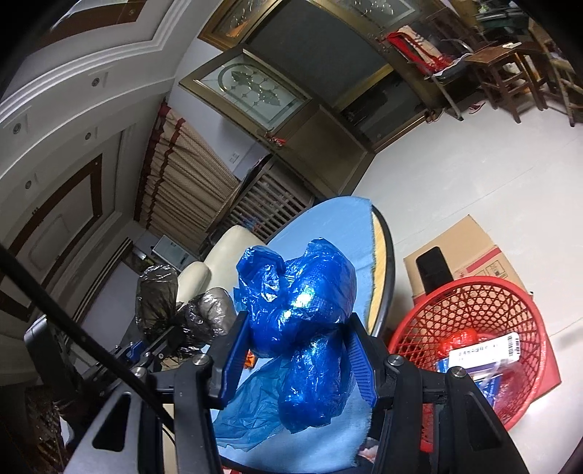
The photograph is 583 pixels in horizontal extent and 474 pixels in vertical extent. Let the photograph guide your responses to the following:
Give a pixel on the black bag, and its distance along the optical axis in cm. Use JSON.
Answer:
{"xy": [204, 317], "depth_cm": 18.4}

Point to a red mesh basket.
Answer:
(484, 309)

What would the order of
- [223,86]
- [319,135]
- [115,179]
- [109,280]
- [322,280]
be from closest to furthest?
[322,280], [223,86], [319,135], [115,179], [109,280]

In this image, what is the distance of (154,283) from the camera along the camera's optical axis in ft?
0.562

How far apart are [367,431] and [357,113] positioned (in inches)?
115.24

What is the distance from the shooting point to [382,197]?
175.1cm

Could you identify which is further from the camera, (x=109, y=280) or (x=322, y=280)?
(x=109, y=280)

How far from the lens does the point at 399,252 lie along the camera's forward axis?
1246 millimetres

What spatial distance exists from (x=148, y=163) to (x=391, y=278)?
4.241 meters

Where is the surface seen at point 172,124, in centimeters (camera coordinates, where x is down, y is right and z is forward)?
(-191.2, -179.6, 250.8)

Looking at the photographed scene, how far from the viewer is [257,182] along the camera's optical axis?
7.694 ft

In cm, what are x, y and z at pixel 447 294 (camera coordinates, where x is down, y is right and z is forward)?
(6.0, 23.2, 28.2)

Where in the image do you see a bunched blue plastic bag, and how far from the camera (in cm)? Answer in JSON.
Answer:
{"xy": [302, 309], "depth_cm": 9.9}

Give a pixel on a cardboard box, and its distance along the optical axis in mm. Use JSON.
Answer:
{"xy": [470, 251], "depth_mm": 389}

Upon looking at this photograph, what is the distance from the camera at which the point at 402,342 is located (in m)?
0.287

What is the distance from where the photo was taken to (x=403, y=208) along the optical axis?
144.9cm

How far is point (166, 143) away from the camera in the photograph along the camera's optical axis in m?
2.789

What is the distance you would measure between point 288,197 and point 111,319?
13.675 ft

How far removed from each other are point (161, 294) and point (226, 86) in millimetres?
2310

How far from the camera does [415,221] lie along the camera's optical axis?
4.185 ft

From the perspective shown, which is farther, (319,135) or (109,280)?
(109,280)
